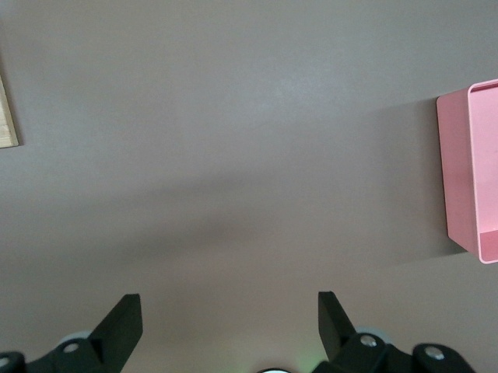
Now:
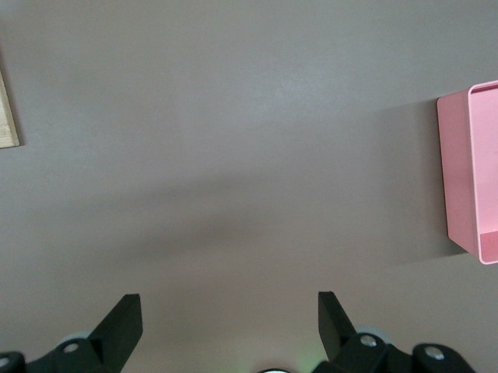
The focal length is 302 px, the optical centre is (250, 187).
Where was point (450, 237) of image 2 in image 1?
[449, 236]
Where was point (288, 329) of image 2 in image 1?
[288, 329]
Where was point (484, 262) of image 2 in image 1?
[484, 261]
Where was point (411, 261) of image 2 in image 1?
[411, 260]
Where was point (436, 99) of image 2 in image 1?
[436, 98]
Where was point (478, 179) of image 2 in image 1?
[478, 178]
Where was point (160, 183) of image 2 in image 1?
[160, 182]
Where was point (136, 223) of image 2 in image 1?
[135, 223]
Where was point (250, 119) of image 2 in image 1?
[250, 118]
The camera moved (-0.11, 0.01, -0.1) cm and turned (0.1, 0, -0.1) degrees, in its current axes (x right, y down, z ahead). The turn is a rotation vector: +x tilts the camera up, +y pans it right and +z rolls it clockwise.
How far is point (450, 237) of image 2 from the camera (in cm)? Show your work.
Match in image 1: (449, 236)
Lens distortion: small
Corrected for the turn = (449, 236) rotated by (-0.1, 0, 0.1) degrees = (449, 237)
Shift in x = 449 - 450 = -1 px, too small to triangulate
Depth ≈ 63.3 cm
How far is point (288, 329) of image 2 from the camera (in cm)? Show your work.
Match in image 1: (288, 329)
Lens distortion: small
Corrected for the turn = (288, 329) rotated by (-0.1, 0, 0.1) degrees = (288, 330)
Shift in y = 330 - 329 = 1 px, too small to triangulate
Depth ≈ 67.9 cm
